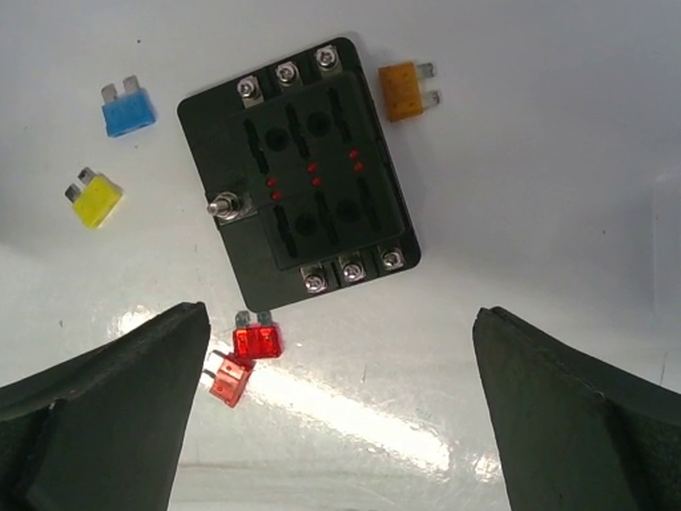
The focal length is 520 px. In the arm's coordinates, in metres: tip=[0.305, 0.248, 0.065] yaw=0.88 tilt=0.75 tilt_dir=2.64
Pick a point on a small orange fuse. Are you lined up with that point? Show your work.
Small orange fuse: at (402, 80)
Where the gripper would land if it went straight down: (357, 285)
Error right in the image ≈ 0.016 m
Error up in the image ≈ 0.074 m
Image right, in the arm's axes = (cos(yaw), sin(yaw)) = (cos(0.88), sin(0.88)) = (0.637, 0.771)
Image up, in the arm's axes = (-sin(yaw), cos(yaw)) = (-0.771, 0.637)
Move = error right · image right + error up · image up = 0.016 · (0.637, 0.771) + 0.074 · (-0.771, 0.637) = (-0.047, 0.059) m
Goal = tip + move = (0.305, 0.248) + (-0.047, 0.059) = (0.258, 0.307) m
Distance to move = √((-0.047)² + 0.059²) = 0.075 m
Lined up (within 0.02 m)? 0.075 ≥ 0.02, so no
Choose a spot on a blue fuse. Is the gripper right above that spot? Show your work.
Blue fuse: at (127, 113)
Where the gripper would land if it went straight down: (357, 285)
Error right in the image ≈ -0.090 m
Error up in the image ≈ 0.065 m
Image right, in the arm's axes = (cos(yaw), sin(yaw)) = (cos(0.88), sin(0.88)) = (0.637, 0.771)
Image up, in the arm's axes = (-sin(yaw), cos(yaw)) = (-0.771, 0.637)
Move = error right · image right + error up · image up = -0.090 · (0.637, 0.771) + 0.065 · (-0.771, 0.637) = (-0.107, -0.028) m
Goal = tip + move = (0.305, 0.248) + (-0.107, -0.028) = (0.198, 0.220) m
Distance to move = √((-0.107)² + (-0.028)²) = 0.111 m
Lined up (within 0.02 m)? 0.111 ≥ 0.02, so no
